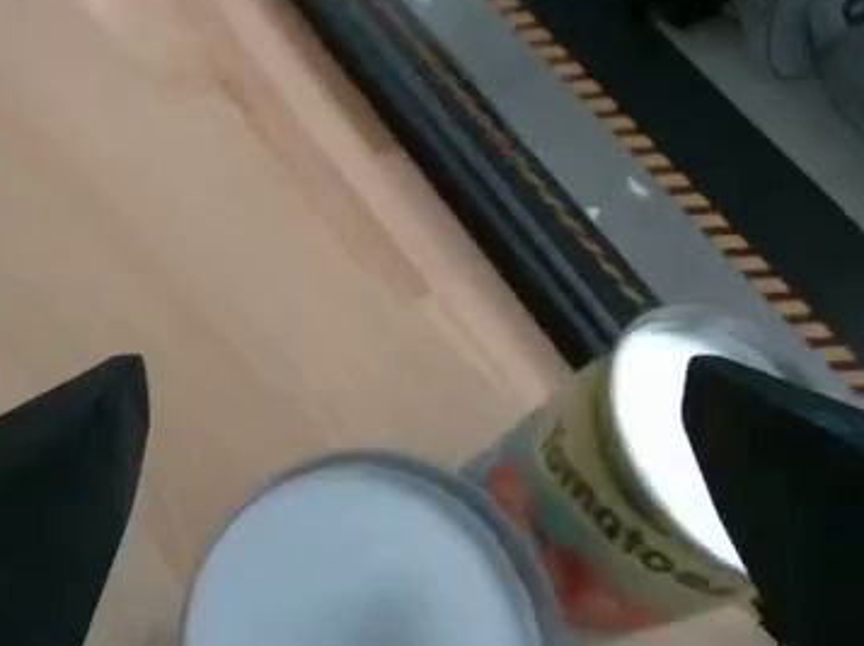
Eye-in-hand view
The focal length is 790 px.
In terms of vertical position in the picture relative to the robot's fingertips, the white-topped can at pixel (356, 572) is further down.
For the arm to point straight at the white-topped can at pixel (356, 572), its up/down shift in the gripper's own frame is 1.8in down.
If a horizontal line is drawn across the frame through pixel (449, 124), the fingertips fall below it.
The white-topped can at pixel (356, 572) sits 1.9in from the gripper's fingertips.
